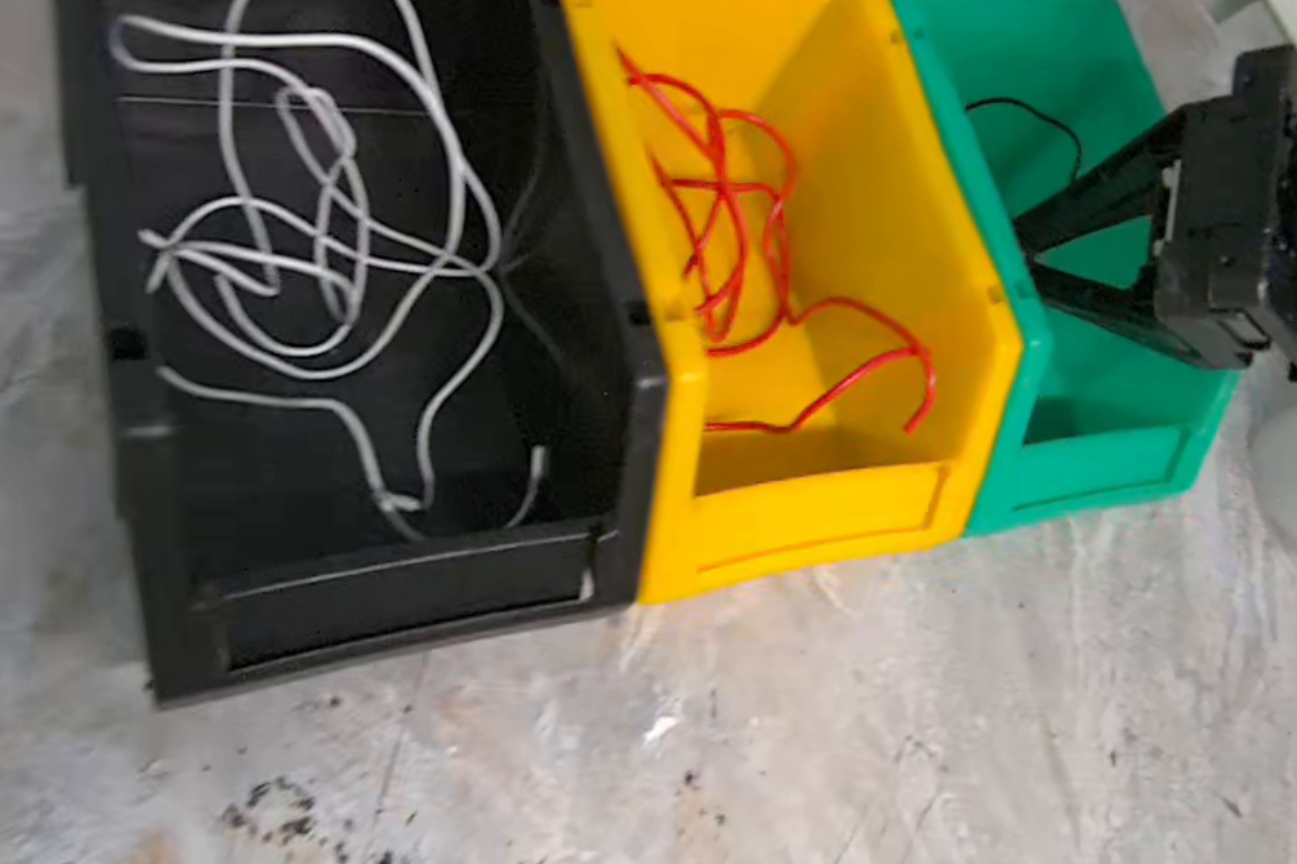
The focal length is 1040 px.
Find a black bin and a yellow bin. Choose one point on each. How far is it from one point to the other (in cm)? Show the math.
Black bin: pixel (283, 581), depth ≈ 23.1 cm
Yellow bin: pixel (744, 11), depth ≈ 33.6 cm
Difference in the image plane ≈ 20.0 cm
Depth difference = 33.6 − 23.1 = 10.5 cm
Straight-line distance = √(difference in the image plane² + depth difference²) = √(20.0² + 10.5²) = 22.6 cm
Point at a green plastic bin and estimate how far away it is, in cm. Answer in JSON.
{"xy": [1031, 56], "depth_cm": 40.8}
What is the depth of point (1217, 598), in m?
0.431
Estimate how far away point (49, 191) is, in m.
0.282
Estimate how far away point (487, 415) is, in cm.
31.0
